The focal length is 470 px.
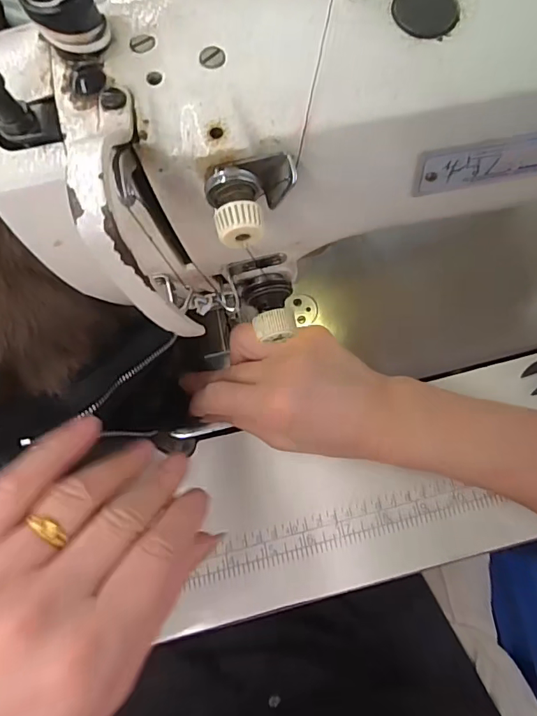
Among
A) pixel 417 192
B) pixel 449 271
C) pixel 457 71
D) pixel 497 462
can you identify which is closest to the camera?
pixel 457 71

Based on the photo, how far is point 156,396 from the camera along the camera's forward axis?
33.2cm

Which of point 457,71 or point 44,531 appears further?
point 44,531

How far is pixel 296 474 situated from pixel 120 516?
0.152 metres

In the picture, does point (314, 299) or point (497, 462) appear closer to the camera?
point (497, 462)

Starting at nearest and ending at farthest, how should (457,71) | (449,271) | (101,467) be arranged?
1. (457,71)
2. (101,467)
3. (449,271)

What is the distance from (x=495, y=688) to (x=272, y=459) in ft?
0.998

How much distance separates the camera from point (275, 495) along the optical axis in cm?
32.9

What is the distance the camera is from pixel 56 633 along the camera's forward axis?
0.161 meters

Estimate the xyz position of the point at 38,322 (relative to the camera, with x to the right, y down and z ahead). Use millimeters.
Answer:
(-94, -16, 208)

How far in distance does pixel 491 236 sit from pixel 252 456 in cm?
27.0

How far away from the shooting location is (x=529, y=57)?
134 millimetres

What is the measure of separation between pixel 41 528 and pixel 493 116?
0.214 m

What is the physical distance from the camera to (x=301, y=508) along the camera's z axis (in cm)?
32.5

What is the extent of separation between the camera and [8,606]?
0.163 meters

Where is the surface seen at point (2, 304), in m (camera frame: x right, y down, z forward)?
(-0.103, -0.022, 0.197)

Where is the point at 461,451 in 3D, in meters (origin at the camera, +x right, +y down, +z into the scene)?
(0.112, 0.053, 0.268)

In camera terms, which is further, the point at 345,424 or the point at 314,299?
the point at 314,299

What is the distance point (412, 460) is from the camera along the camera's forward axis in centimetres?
27.9

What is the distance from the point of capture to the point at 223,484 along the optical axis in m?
0.337

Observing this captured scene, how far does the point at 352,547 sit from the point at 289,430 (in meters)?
0.094

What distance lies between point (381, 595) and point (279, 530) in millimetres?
204

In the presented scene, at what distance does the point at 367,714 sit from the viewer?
0.425 m
